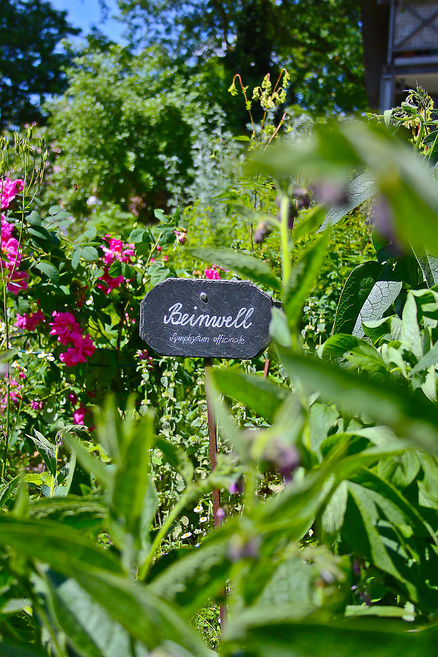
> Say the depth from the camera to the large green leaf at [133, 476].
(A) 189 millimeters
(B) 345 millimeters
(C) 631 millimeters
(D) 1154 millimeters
(C)
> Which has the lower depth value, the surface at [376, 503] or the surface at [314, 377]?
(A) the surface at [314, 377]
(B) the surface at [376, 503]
(A)
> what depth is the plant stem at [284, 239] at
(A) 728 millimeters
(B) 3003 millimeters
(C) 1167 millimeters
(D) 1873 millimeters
(A)
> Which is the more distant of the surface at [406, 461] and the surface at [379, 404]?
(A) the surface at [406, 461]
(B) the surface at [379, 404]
(A)
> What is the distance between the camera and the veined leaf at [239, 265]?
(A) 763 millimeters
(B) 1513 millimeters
(A)
